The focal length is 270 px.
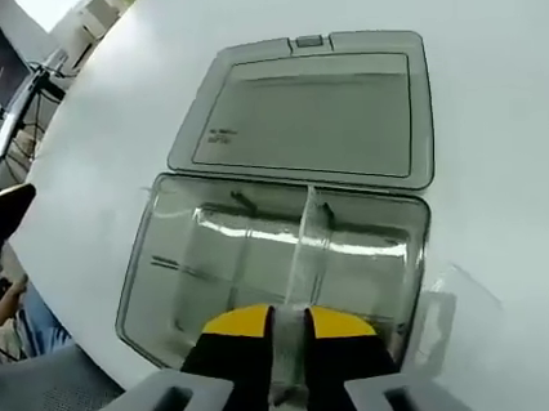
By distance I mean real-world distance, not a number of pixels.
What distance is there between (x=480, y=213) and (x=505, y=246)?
1.08 inches

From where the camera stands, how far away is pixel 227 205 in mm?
187

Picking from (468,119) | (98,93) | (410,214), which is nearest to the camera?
(410,214)

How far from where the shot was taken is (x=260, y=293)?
0.542 feet

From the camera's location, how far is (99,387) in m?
0.18

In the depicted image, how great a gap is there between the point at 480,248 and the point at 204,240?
0.18 metres

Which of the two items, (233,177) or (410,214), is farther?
(233,177)

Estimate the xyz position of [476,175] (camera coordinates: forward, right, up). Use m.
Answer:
(0.135, 0.126, 0.016)

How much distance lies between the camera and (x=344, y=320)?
9.4 centimetres

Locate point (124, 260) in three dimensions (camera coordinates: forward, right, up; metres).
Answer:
(0.224, -0.141, -0.054)

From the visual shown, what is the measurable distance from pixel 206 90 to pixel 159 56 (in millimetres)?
232

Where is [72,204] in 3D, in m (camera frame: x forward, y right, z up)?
(0.302, -0.280, -0.004)

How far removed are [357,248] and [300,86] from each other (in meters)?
0.12

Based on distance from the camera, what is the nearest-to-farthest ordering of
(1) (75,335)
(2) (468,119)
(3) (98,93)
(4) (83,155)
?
(2) (468,119) → (1) (75,335) → (4) (83,155) → (3) (98,93)

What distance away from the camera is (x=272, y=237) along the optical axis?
0.572ft

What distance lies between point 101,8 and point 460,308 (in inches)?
190.63

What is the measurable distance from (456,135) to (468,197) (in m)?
0.04

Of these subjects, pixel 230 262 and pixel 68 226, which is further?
pixel 68 226

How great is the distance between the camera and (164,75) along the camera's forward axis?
308mm

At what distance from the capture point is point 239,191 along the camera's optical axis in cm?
16.2

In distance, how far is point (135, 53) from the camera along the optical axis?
0.39m

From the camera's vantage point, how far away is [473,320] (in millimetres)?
112

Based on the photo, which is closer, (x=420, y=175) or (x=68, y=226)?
(x=420, y=175)
